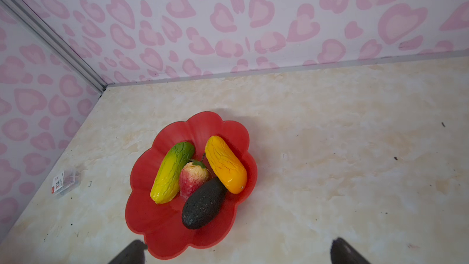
the fingertips are the origin. camera axes are x right, y up, z backward. where is the dark avocado, in centimeters?
(-5.4, -5.6, -21.9)
